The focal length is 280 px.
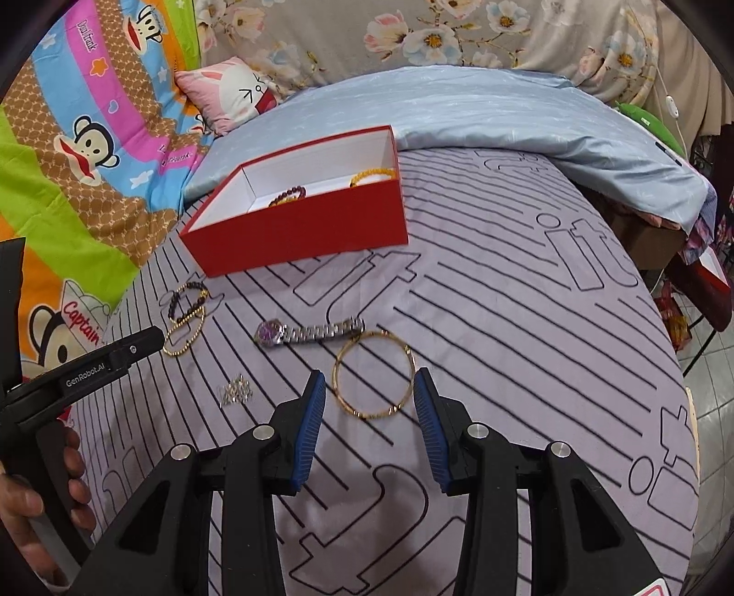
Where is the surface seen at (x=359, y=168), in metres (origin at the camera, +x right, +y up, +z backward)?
(-0.012, 0.195, -0.362)

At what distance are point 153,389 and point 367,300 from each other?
0.224m

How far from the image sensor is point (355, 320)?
0.663 ft

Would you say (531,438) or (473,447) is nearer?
(473,447)

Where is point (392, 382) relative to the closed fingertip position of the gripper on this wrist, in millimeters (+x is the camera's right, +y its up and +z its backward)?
(14, -10, -45)

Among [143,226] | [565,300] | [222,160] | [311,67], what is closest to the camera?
[565,300]

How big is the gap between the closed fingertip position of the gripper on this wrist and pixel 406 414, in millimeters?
45

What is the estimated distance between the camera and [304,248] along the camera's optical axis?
256 millimetres

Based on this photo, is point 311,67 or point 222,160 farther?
point 311,67

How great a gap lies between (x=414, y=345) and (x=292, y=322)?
0.328 feet

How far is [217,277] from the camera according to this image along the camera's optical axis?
0.944 feet

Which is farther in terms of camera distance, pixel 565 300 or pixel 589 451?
pixel 565 300

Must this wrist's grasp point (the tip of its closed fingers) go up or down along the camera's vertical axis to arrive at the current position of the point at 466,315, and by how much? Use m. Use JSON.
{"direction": "up", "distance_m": 0.032}

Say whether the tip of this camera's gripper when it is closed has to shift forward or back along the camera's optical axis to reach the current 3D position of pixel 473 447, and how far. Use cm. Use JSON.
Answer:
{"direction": "back", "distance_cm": 5.8}

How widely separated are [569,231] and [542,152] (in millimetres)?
228

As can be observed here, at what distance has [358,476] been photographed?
142mm

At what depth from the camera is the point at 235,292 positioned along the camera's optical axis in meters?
0.263

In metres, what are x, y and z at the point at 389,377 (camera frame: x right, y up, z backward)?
(0.013, -0.044, -0.178)

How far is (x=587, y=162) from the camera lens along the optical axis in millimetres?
314

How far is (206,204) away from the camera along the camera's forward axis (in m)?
0.286

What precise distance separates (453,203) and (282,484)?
0.942 feet

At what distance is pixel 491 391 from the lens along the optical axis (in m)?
0.154

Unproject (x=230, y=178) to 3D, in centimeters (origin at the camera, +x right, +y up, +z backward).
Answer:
(-19.3, 18.3, -33.5)

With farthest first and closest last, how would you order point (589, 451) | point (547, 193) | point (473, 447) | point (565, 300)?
point (547, 193), point (565, 300), point (589, 451), point (473, 447)

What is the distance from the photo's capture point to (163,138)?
523mm

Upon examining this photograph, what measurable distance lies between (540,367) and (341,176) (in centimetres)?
34.4

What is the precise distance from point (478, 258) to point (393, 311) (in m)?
0.086
